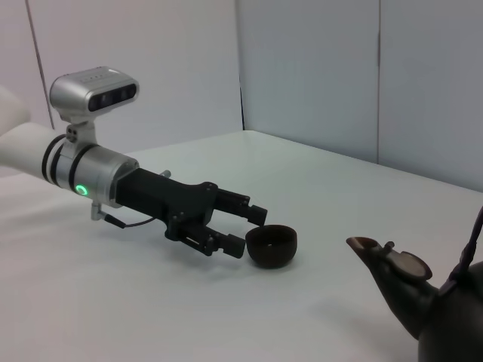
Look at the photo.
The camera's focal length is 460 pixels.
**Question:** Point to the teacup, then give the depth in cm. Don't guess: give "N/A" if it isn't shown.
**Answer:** (272, 247), 44.0 cm

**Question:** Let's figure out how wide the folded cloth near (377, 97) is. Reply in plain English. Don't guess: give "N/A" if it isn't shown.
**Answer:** N/A

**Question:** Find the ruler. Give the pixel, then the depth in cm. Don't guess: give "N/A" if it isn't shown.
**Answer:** N/A

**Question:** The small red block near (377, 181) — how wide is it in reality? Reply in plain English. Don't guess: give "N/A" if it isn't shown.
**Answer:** N/A

